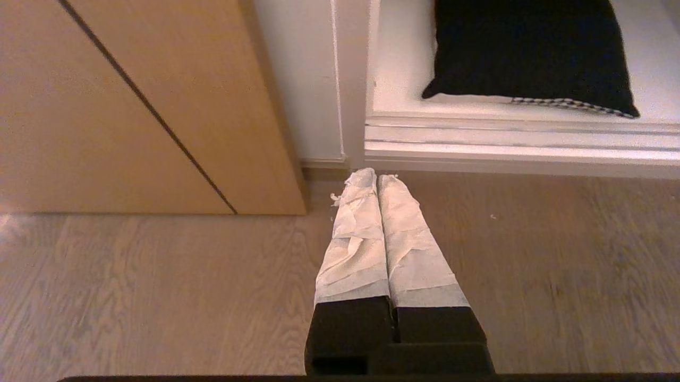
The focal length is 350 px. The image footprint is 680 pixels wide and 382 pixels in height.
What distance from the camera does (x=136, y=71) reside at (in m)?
0.374

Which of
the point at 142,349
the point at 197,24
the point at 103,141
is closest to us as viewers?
the point at 197,24

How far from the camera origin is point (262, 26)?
1.481 feet

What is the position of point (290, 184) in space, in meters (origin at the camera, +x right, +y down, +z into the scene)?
(-0.091, -0.020, 0.619)

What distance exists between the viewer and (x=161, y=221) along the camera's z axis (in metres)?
0.773

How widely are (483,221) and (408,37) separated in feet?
1.642

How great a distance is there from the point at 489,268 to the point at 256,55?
60.3 cm

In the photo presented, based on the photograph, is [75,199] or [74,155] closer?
[74,155]

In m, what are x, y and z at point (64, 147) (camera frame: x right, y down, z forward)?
(-0.413, -0.073, 0.509)

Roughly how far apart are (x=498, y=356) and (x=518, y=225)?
0.901 feet

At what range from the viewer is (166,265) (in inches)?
28.76

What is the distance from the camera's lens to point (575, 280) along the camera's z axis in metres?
0.692

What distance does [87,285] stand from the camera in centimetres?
71.8

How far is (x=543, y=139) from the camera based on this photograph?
75.6cm

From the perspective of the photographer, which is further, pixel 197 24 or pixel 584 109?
pixel 584 109

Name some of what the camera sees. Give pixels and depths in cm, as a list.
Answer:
- bottom track [504,142]: 75.6 cm
- brown wooden side panel [132,106]: 42.6 cm

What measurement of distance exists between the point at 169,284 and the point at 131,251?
0.400ft

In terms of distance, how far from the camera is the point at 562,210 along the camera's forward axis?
75.7 centimetres
